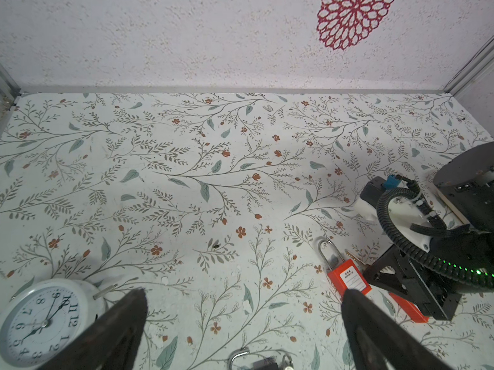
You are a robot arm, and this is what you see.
Query: Without moving the gripper, would the small red padlock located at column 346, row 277 need to be moved left to get in line with it? (Y/N)
Result: Y
Query: Would the gripper's fingertips pass the white alarm clock on a forward move of 0.1 meters? (Y/N)
Result: Y
Query: Which horizontal way, in image terms, does the white alarm clock need to be moved to align with the gripper?
Result: right
Query: If the gripper travels 0.33 meters the way it's pointing, do its fingertips stop short of the point level with the small red padlock? (Y/N)
Result: N
